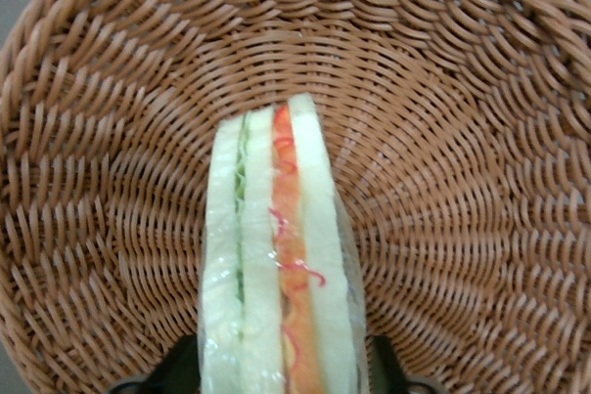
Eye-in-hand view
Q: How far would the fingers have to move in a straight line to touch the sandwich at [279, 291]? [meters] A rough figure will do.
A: 0.05
